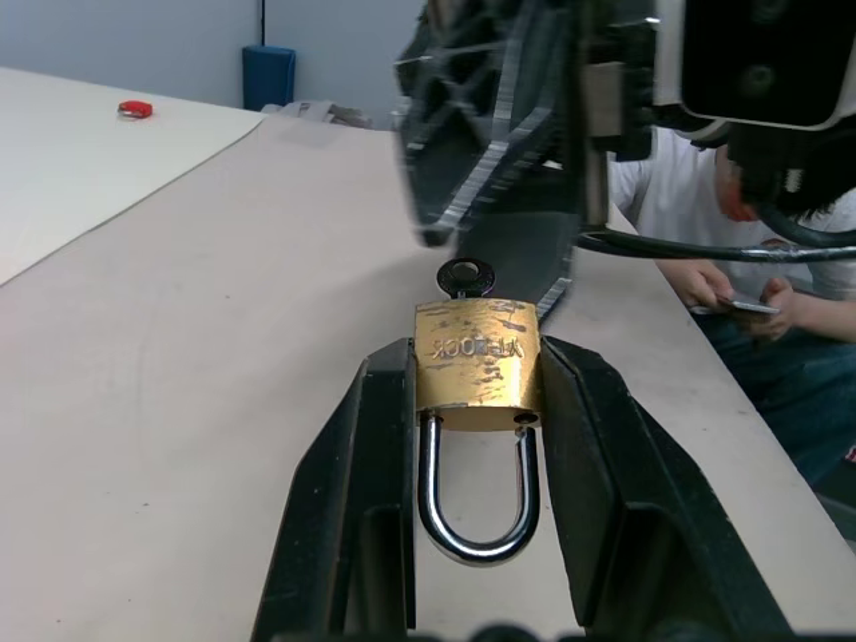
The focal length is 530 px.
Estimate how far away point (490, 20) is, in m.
0.107
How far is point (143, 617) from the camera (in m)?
0.143
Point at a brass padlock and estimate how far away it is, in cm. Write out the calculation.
Pixel: (476, 347)
Edges: (476, 261), (476, 565)
Size in the image = 565 - 261 = 304 px
Physical size ≈ 5.6 cm
Depth = focal length * physical size / size in the image = 530 * 5.6 / 304 = 9.8 cm
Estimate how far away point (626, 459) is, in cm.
6.4
